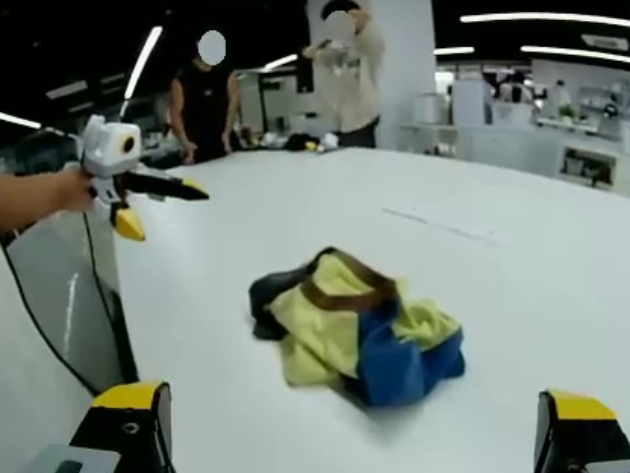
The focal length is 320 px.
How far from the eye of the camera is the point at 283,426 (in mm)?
252

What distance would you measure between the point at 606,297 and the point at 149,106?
631.8 centimetres

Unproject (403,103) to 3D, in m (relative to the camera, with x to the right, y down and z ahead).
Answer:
(0.903, -1.390, 3.060)

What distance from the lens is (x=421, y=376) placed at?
246 mm

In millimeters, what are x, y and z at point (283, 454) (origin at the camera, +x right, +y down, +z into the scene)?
(-30, 183, 227)

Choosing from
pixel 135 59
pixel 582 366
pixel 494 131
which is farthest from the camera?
pixel 135 59

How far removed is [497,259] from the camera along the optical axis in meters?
0.44

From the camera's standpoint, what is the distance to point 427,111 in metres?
2.69

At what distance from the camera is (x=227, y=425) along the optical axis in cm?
25.8

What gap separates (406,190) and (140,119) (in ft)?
18.94

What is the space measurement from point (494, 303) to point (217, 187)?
98.7cm

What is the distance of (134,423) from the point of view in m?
0.07

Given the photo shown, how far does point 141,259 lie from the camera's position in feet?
2.08

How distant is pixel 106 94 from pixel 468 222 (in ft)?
20.90

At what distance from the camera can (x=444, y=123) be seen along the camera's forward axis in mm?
2678

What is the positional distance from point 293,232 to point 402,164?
59.3cm

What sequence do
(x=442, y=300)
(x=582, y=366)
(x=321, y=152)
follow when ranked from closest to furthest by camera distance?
(x=582, y=366)
(x=442, y=300)
(x=321, y=152)

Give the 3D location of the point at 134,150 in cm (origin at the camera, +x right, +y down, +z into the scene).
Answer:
(-24.0, -11.1, 36.4)

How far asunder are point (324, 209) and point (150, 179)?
16.96 inches

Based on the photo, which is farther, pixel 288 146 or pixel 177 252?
pixel 288 146

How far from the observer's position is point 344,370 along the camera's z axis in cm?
28.1

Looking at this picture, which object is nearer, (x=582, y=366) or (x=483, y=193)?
(x=582, y=366)

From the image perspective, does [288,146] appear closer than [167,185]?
No
